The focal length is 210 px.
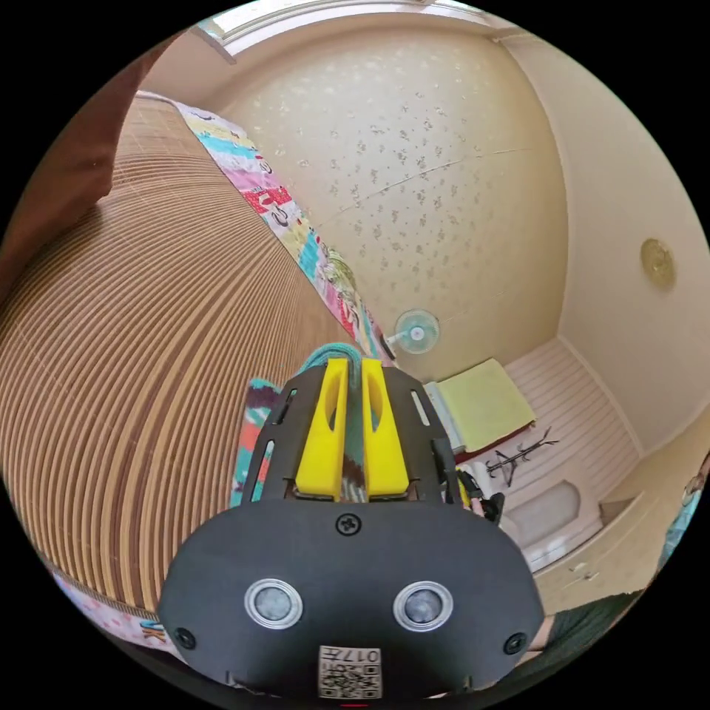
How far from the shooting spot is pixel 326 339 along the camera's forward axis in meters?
0.89

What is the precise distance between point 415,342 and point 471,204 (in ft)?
5.17

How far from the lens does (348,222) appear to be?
160.8cm

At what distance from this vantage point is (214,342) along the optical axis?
13.43 inches

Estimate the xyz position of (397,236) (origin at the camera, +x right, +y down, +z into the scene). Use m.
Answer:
(0.369, -1.203, 1.747)

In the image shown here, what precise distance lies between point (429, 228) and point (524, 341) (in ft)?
8.97

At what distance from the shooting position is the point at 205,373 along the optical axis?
11.95 inches

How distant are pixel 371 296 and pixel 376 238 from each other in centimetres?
60.2

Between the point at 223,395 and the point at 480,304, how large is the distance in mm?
2863

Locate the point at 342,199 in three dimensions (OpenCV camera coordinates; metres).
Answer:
(-0.137, -1.411, 1.467)

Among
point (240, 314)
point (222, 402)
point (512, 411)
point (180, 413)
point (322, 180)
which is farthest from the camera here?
point (512, 411)

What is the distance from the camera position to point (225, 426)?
0.990 feet

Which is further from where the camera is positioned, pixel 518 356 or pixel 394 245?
pixel 518 356

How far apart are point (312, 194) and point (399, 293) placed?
1322 mm

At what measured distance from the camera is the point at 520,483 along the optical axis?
2.18m

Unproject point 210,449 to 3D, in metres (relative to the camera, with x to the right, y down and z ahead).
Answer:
(-0.228, 0.132, 0.256)

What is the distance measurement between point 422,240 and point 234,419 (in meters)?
2.14

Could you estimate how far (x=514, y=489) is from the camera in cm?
216.8

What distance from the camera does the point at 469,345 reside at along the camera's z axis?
2861 mm

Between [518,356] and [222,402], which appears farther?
[518,356]

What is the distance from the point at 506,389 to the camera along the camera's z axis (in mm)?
2779

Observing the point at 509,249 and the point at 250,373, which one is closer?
the point at 250,373

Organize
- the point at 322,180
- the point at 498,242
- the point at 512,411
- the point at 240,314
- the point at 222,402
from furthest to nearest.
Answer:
1. the point at 512,411
2. the point at 498,242
3. the point at 322,180
4. the point at 240,314
5. the point at 222,402
